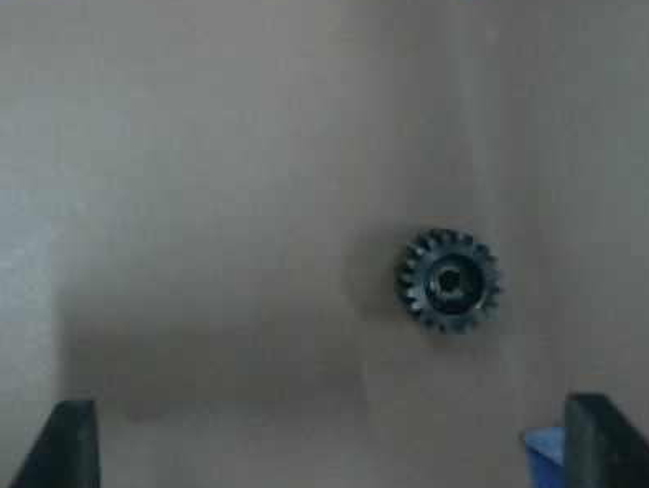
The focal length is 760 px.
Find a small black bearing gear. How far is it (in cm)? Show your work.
Position in the image: (447, 277)
Endpoints: (449, 229), (449, 330)
Span in the image = 330 - 229 = 101 px
Real span ≈ 2.3 cm
Depth = focal length × real span / span in the image = 760 × 2.3 / 101 = 17.3 cm
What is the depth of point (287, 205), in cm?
17.2
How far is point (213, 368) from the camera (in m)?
0.171
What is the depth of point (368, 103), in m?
0.173
